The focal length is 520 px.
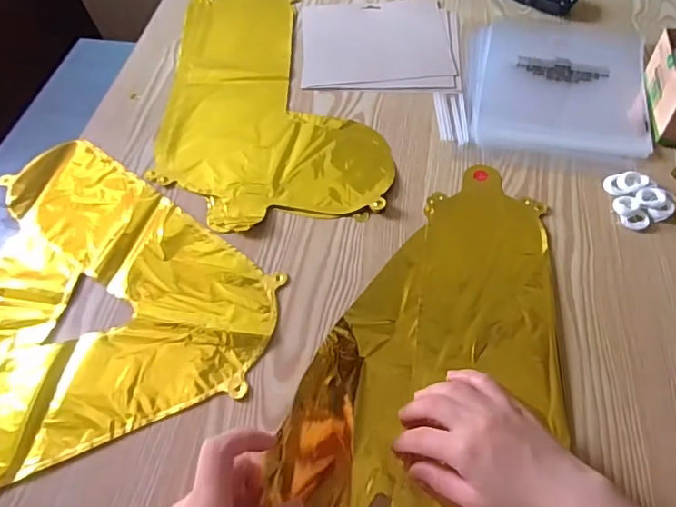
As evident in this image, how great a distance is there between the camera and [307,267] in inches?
20.26

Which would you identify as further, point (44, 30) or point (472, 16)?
point (44, 30)

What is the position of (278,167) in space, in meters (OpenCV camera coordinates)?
(-0.063, -0.097, 0.584)

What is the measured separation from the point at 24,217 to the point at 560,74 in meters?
0.64

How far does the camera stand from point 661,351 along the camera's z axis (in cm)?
43.0

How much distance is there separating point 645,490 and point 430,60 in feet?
1.75

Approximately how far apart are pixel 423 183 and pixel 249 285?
8.34 inches

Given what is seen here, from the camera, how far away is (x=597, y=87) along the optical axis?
60.4cm

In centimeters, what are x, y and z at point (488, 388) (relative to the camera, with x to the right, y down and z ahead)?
(11.8, 10.4, 39.3)

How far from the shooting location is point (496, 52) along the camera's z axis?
0.65 m

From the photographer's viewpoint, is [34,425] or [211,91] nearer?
[34,425]

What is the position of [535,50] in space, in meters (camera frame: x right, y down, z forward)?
(0.265, -0.272, 0.647)

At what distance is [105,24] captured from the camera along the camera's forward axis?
3.468 ft

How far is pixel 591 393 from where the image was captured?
418mm

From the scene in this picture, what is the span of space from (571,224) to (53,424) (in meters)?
0.50

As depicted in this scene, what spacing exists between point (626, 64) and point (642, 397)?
43.8cm

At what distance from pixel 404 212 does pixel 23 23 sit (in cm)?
100.6

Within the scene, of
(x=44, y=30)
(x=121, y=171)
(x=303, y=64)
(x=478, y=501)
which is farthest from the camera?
(x=44, y=30)

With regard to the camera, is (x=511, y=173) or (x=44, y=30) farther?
(x=44, y=30)

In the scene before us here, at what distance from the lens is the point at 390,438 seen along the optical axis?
42.1 centimetres

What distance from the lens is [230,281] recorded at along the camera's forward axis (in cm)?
51.2

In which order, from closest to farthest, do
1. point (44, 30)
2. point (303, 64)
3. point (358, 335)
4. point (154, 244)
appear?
1. point (358, 335)
2. point (154, 244)
3. point (303, 64)
4. point (44, 30)

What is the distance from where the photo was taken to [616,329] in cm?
44.4
